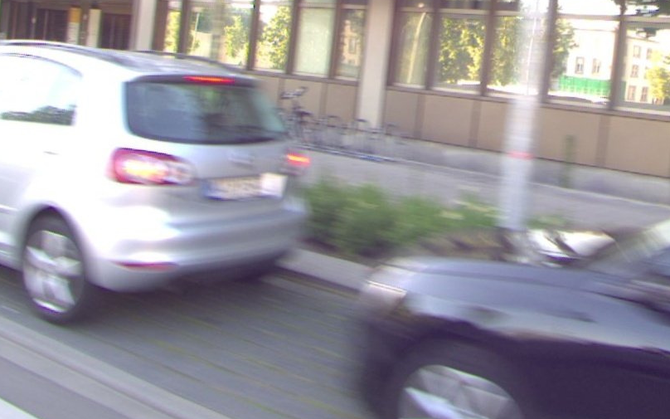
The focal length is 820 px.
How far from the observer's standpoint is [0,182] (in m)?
5.37

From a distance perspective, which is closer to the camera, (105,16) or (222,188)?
(222,188)

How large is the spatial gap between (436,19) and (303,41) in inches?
142

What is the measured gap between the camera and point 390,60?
1578 cm

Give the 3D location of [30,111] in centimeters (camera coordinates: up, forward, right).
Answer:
(65, 583, -203)

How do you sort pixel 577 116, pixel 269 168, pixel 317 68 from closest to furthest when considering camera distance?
1. pixel 269 168
2. pixel 577 116
3. pixel 317 68

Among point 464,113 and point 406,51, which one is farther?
point 406,51

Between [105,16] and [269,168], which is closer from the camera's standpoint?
[269,168]

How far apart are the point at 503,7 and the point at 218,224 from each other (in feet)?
38.4

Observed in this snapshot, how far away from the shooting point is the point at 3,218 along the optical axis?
5.42 m

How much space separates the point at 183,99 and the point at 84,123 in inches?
22.5

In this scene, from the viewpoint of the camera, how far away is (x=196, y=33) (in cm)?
2009

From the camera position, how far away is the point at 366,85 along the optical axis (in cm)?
1613

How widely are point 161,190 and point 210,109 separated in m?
0.61

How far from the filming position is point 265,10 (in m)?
18.4

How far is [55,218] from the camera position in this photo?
551cm

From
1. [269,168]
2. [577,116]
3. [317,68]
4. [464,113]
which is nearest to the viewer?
[269,168]

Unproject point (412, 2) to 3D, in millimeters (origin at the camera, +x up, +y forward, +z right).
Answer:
(3906, 15810, 1522)

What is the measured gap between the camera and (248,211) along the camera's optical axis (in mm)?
5357

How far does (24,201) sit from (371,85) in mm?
11275

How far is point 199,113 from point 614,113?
364 inches

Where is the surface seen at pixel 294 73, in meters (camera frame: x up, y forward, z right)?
(2.81, 17.69, -0.83)

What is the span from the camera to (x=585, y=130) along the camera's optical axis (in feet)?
42.7
